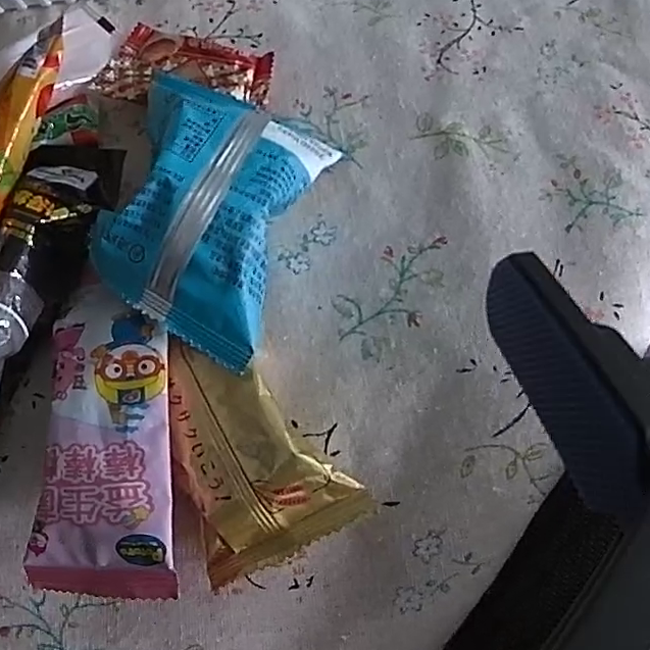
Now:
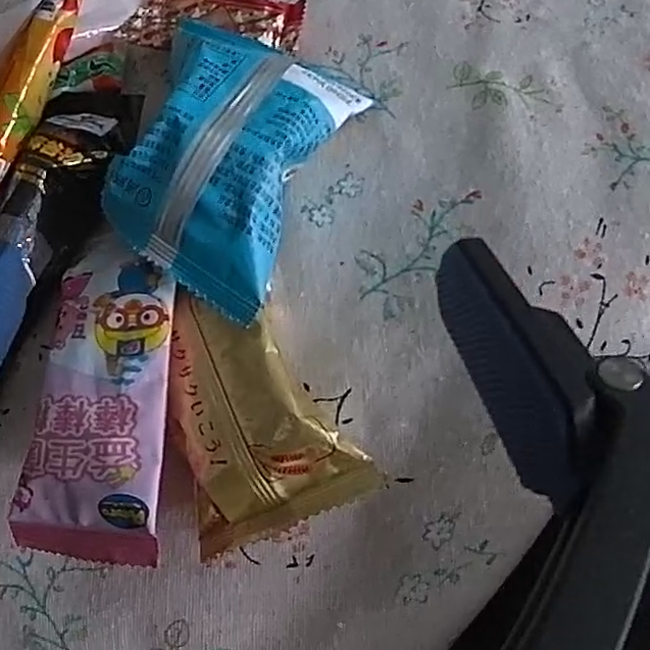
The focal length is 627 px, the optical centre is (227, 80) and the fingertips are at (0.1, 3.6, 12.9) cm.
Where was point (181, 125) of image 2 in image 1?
[171, 185]
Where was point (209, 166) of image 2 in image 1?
[200, 225]
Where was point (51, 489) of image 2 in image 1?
[67, 533]
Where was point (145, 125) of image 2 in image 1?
[131, 182]
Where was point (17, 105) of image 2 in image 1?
[3, 161]
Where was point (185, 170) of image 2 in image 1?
[176, 229]
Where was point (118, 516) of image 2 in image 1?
[137, 555]
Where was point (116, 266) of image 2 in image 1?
[108, 318]
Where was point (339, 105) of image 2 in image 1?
[313, 160]
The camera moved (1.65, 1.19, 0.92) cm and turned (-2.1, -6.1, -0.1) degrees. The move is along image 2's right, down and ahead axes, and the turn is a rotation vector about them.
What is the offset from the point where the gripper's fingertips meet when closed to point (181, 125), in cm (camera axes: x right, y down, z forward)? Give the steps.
In image 1: (171, 185)
Lens distortion: small
With the camera's turn undone = (171, 185) rotated by (2.1, 6.1, 0.1) degrees = (238, 161)
Parallax in x = 238 − 181 = 57 px
Pixels from centre = 238 − 227 = 11 px
Depth = (focal length × move right − pixels from centre × move ahead) ÷ parallax = (627 × 1.65 − 11 × 0.92) ÷ 57 = (1034.55 − 10.12) ÷ 57 = 1024.43 ÷ 57 = 18.0 cm
Right of the camera = (x − centre x) × depth ÷ focal length = (181 − 227) × 18.0 ÷ 627 = -1.3 cm
Down from the camera = (y − centre y) × depth ÷ focal length = (125 − 80) × 18.0 ÷ 627 = 1.3 cm
From the fingertips = (right, down, depth) − fingertips = (-1.3, 1.3, 18.0) − (0.1, 3.6, 12.9) = (-1.4, -2.3, 5.1) cm
Would closing now pinch that exact spot? no
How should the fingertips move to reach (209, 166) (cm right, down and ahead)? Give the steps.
In image 1: (200, 225)
Lens distortion: small
With the camera's turn undone = (200, 225) rotated by (2.1, 6.1, 0.1) degrees = (267, 201)
Parallax in x = 267 − 209 = 58 px
Pixels from centre = 267 − 227 = 40 px
Depth = (focal length × move right − pixels from centre × move ahead) ÷ parallax = (627 × 1.65 − 40 × 0.92) ÷ 58 = (1034.55 − 36.8) ÷ 58 = 997.75 ÷ 58 = 17.2 cm
Right of the camera = (x − centre x) × depth ÷ focal length = (209 − 227) × 17.2 ÷ 627 = -0.5 cm
Down from the camera = (y − centre y) × depth ÷ focal length = (166 − 80) × 17.2 ÷ 627 = 2.4 cm
From the fingertips = (right, down, depth) − fingertips = (-0.5, 2.4, 17.2) − (0.1, 3.6, 12.9) = (-0.6, -1.2, 4.3) cm
Would closing now pinch that exact spot? no
